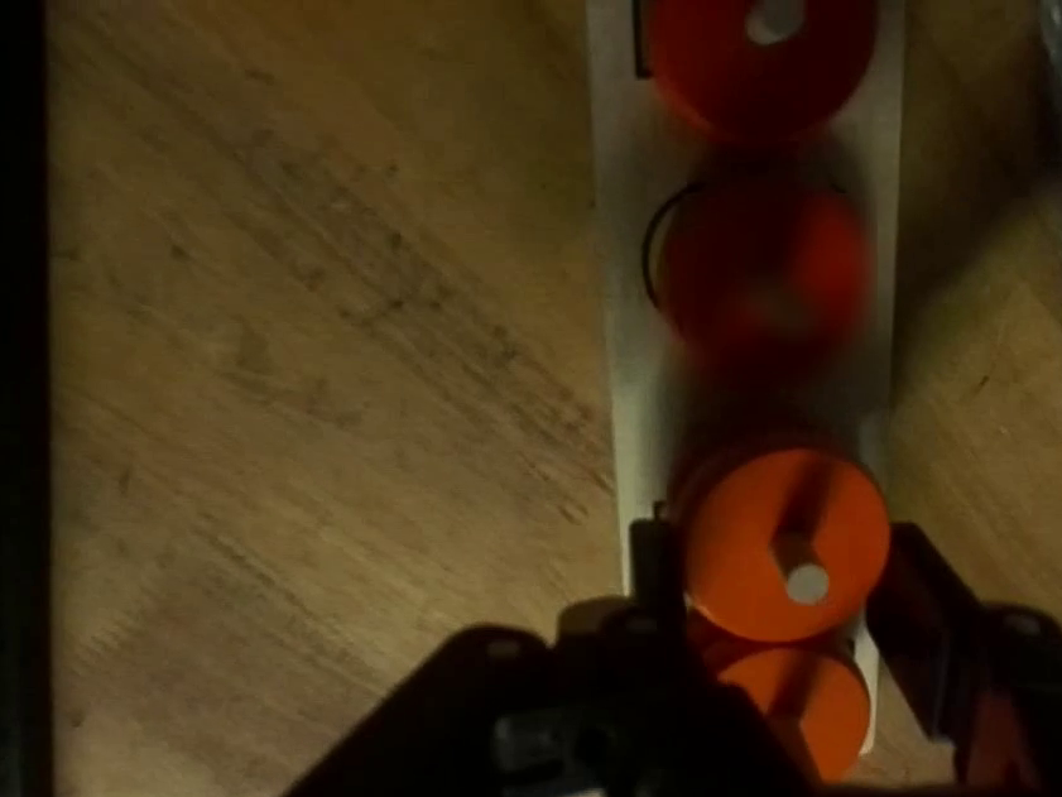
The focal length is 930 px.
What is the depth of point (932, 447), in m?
0.193
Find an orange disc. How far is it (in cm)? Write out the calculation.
Pixel: (788, 528)
Opposite edges: (772, 451), (801, 640)
Apparent span = √((801 − 772)² + (640 − 451)²) = 191 px
Physical span ≈ 3.4 cm
Depth = focal length × physical span / apparent span = 930 × 3.4 / 191 = 16.6 cm
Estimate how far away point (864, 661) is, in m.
0.188
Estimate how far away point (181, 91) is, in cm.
16.0
